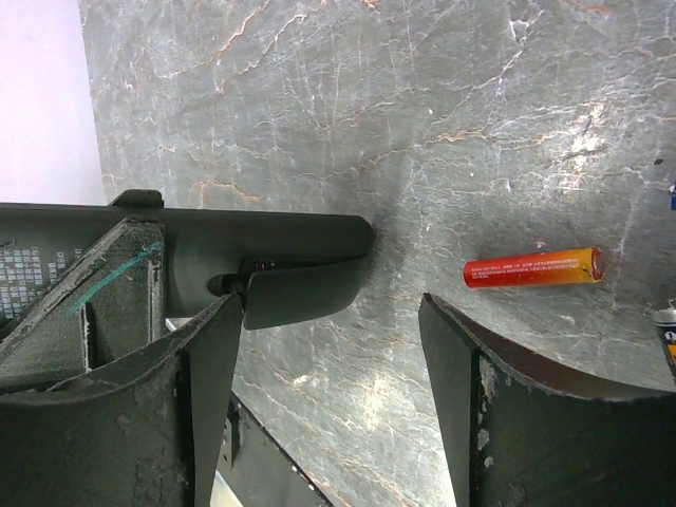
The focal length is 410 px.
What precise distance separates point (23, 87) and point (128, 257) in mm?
493

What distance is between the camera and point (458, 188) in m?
0.154

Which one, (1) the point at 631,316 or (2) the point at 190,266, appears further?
(2) the point at 190,266

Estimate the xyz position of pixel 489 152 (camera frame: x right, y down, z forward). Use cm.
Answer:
(5.3, -3.5, 14.2)

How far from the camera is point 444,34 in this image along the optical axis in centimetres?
14.5

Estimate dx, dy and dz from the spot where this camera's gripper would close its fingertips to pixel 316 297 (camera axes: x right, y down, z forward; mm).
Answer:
(-6, -1, 20)

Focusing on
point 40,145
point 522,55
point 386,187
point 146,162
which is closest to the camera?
point 522,55

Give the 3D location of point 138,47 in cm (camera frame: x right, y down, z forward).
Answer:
(-16.5, -17.3, 34.2)

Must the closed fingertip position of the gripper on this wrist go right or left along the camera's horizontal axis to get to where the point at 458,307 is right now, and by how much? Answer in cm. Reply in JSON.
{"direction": "right", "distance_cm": 5.1}

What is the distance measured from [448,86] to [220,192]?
189mm

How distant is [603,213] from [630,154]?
1.8cm

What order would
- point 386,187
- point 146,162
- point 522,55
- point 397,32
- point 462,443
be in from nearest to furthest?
point 462,443
point 522,55
point 397,32
point 386,187
point 146,162

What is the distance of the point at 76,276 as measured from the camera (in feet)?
0.421

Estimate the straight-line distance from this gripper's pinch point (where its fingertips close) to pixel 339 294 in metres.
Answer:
0.027

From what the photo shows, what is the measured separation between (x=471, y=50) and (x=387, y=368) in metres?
0.143

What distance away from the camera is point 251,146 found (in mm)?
249

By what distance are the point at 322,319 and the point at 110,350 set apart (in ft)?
0.377

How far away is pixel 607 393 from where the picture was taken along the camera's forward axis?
6.3cm

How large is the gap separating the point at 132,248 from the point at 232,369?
0.051 metres

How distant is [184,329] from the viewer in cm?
11.0

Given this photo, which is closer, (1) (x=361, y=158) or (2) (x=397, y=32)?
(2) (x=397, y=32)

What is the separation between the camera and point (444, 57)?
0.482ft

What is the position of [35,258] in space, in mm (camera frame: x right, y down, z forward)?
(-94, 1, 127)

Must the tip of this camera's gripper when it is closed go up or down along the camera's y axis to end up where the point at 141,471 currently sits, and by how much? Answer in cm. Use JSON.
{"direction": "down", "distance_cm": 2.1}

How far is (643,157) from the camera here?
4.37 inches

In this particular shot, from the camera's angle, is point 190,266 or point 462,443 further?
point 190,266

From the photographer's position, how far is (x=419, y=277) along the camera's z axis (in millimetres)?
177
